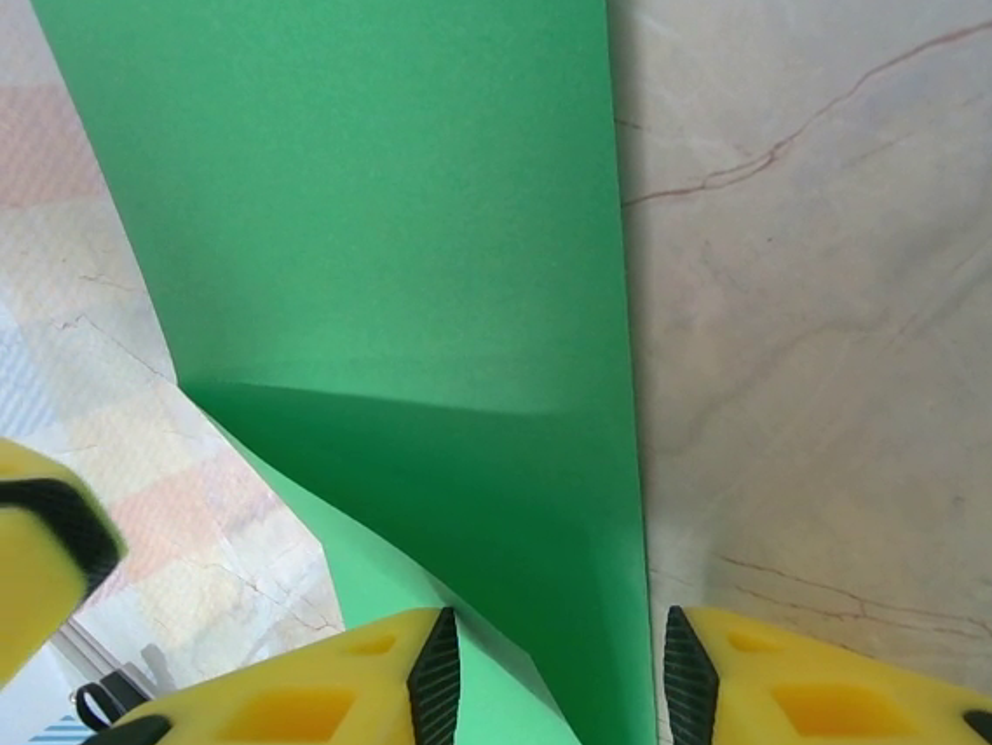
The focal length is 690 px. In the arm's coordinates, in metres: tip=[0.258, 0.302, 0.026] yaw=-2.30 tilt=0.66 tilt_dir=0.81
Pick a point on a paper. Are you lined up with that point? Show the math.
Paper: at (384, 224)
Going straight down, the gripper lands at: (620, 581)
Offset right in the picture: about -0.040 m
Offset up in the picture: about 0.050 m
Picture right, in the arm's axes = (cos(yaw), sin(yaw)) = (cos(-2.30), sin(-2.30)) = (-0.666, -0.746)
Picture up, in the arm's axes = (-sin(yaw), cos(yaw)) = (0.746, -0.666)
Move = offset right * picture right + offset up * picture up = -0.040 * (-0.666, -0.746) + 0.050 * (0.746, -0.666) = (0.064, -0.003) m
Goal = tip + move = (0.258, 0.302) + (0.064, -0.003) = (0.322, 0.299) m
Distance to move = sqrt(0.064^2 + (-0.003)^2) = 0.064 m
Lined up (within 0.02 m)? 0.064 >= 0.02, so no
